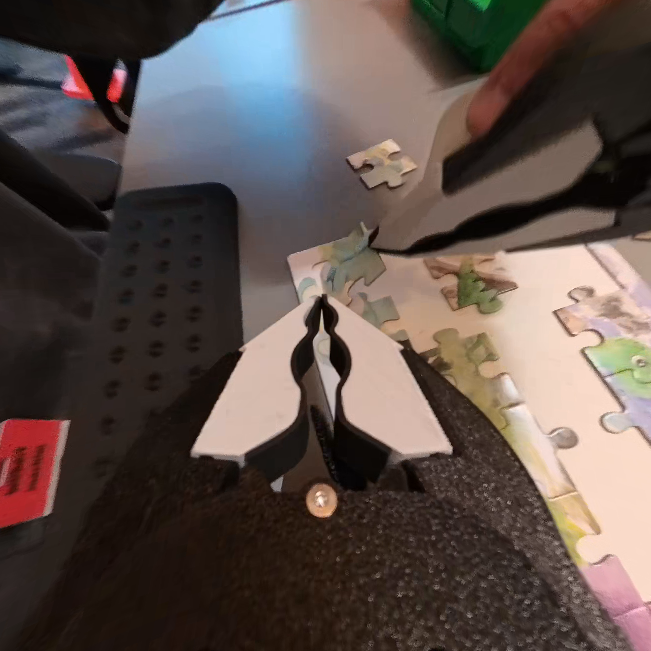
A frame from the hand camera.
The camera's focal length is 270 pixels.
**From the camera's point of view, is the green bin at (468, 28) or the red tag at (28, 468) farther away?**
The green bin.

**is the grey worktop at (268, 140) further away than 70 centimetres from cam**
Nope.

**Measure the straight-line distance from the puzzle board at (549, 282) to pixel (603, 43). (Unit: centimeters)**
Around 15.7 centimetres.

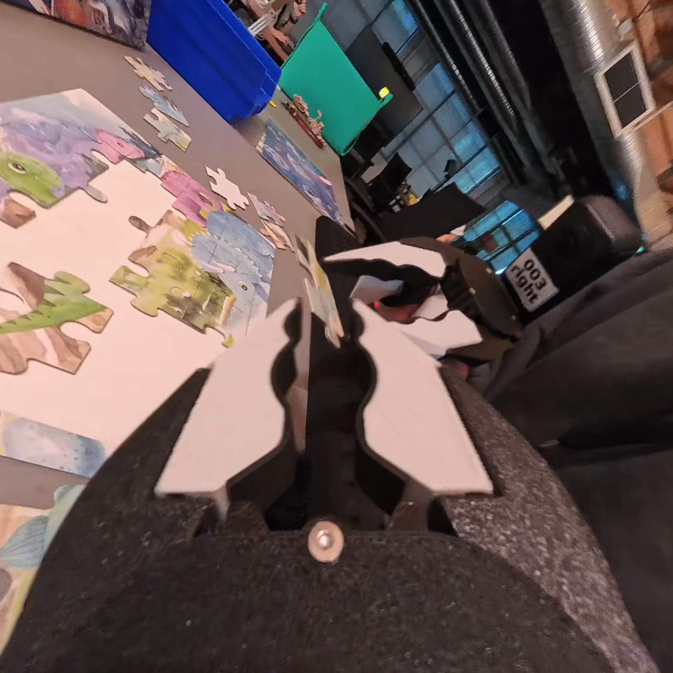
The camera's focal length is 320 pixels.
**From the camera's point of view, is the puzzle tray at (71, 239) or the blue bin at (203, 35) farther away?**
The blue bin.

**is pixel (209, 389) further away than 11 centimetres from cam**
Nope.

**Measure the straight-line distance from pixel (145, 61) to the blue bin at (203, 35). (Unit: centimeters)**
Around 9.8 centimetres.

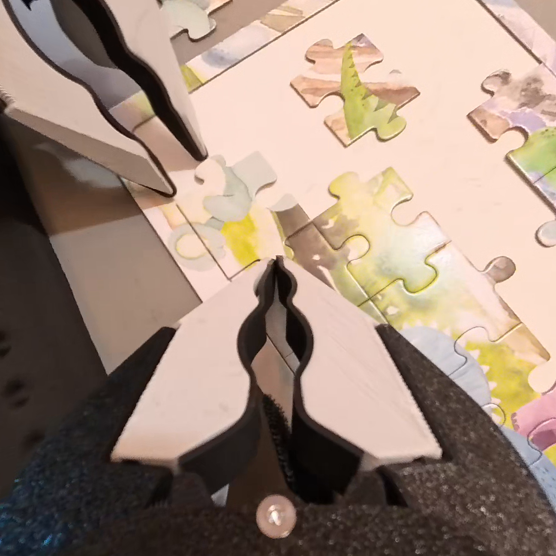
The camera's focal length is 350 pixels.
**is the jigsaw puzzle tray at (443, 18) further away than 8 centimetres from cam**
Yep.

**Measure the straight-line distance from pixel (555, 503) to the jigsaw puzzle tray at (443, 18). (Unit: centimeters)**
Around 23.2 centimetres.

